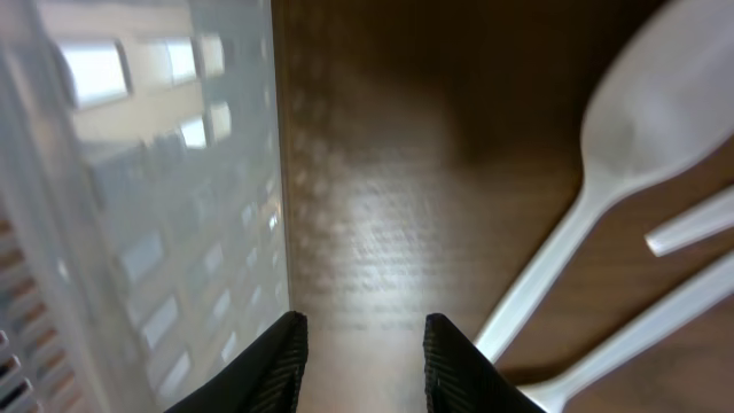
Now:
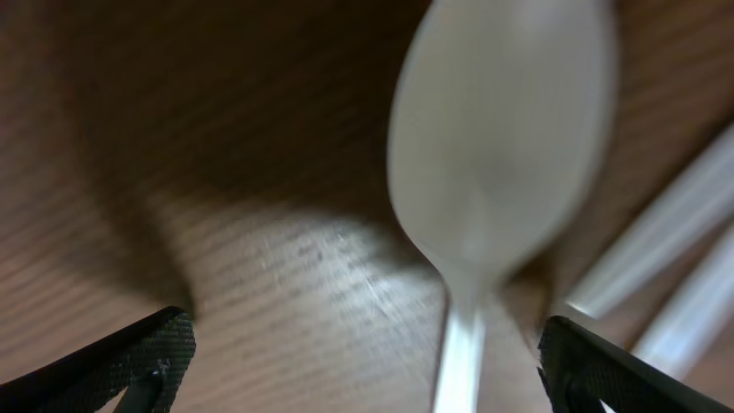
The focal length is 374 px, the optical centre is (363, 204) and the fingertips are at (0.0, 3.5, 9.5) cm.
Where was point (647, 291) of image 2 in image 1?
[700, 250]
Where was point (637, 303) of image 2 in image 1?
[689, 257]
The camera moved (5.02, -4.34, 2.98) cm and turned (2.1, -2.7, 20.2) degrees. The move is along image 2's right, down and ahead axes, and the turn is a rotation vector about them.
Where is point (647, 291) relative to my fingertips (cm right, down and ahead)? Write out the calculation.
In image 1: (700, 250)
Lens distortion: small
Corrected for the turn = (700, 250) rotated by (-2.1, 2.7, -20.2) degrees = (730, 138)
Shift in y = 138 − 291 = -153 px
Pixels from centre = 138 − 204 = -66 px
Depth = (focal length × move down − pixels from centre × move ahead) ÷ shift = (374 × (-4.34) − (-66) × 2.98) ÷ (-153) = (-1623.16 − (-196.68)) ÷ (-153) = -1426.48 ÷ (-153) = 9.3 cm
Right of the camera = (x − centre x) × depth ÷ focal length = (647 − 363) × 9.3 ÷ 374 = 7.1 cm
Down from the camera = (y − centre y) × depth ÷ focal length = (291 − 204) × 9.3 ÷ 374 = 2.2 cm
Offset = (right, down, depth) − fingertips = (7.1, 2.2, 9.3) − (0.0, 3.5, 9.5) = (7.1, -1.3, -0.2) cm
Between the fingers? no
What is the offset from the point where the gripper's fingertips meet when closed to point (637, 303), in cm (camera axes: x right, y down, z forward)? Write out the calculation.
In image 1: (689, 257)
Lens distortion: small
Corrected for the turn = (689, 257) rotated by (-2.1, 2.7, -20.2) degrees = (722, 149)
Shift in y = 149 − 303 = -154 px
Pixels from centre = 149 − 204 = -55 px
Depth = (focal length × move down − pixels from centre × move ahead) ÷ shift = (374 × (-4.34) − (-55) × 2.98) ÷ (-154) = (-1623.16 − (-163.9)) ÷ (-154) = -1459.26 ÷ (-154) = 9.5 cm
Right of the camera = (x − centre x) × depth ÷ focal length = (637 − 363) × 9.5 ÷ 374 = 7.0 cm
Down from the camera = (y − centre y) × depth ÷ focal length = (303 − 204) × 9.5 ÷ 374 = 2.5 cm
Offset = (right, down, depth) − fingertips = (7.0, 2.5, 9.5) − (0.0, 3.5, 9.5) = (7.0, -1.0, 0.0) cm
Between the fingers? no
